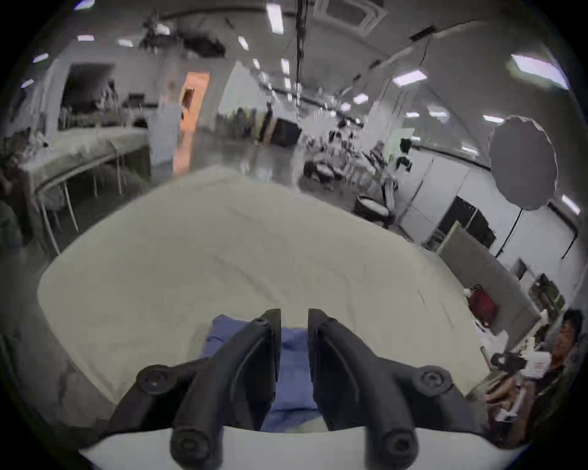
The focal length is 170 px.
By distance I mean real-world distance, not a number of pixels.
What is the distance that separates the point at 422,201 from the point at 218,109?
6.950m

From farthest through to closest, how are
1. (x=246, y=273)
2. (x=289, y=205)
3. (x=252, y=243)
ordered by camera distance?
(x=289, y=205)
(x=252, y=243)
(x=246, y=273)

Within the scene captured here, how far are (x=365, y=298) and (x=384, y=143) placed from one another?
6.185 metres

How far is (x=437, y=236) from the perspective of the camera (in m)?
2.331

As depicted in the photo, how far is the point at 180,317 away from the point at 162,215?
0.371m

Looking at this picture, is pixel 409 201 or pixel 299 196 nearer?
pixel 299 196

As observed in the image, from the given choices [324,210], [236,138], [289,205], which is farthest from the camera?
[236,138]

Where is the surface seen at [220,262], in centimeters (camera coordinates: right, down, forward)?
(-18.1, 6.5, 39.9)

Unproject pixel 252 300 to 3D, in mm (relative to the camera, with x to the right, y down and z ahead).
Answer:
(-86, 136, 341)

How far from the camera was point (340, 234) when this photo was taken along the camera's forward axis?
0.815 m

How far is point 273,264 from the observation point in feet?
1.519

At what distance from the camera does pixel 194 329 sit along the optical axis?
24.0cm

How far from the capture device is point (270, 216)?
2.369 feet

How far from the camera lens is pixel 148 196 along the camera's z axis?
53.1 centimetres

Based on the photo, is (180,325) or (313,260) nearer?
(180,325)

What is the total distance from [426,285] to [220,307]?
0.874m

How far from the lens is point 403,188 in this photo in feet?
11.579

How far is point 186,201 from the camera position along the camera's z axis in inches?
23.25

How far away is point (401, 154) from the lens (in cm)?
222.8

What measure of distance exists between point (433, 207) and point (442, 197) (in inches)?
10.45

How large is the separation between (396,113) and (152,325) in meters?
7.046

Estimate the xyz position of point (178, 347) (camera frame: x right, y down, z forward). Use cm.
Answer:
(-18.6, 18.0, 20.0)

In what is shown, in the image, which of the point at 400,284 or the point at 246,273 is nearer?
the point at 246,273
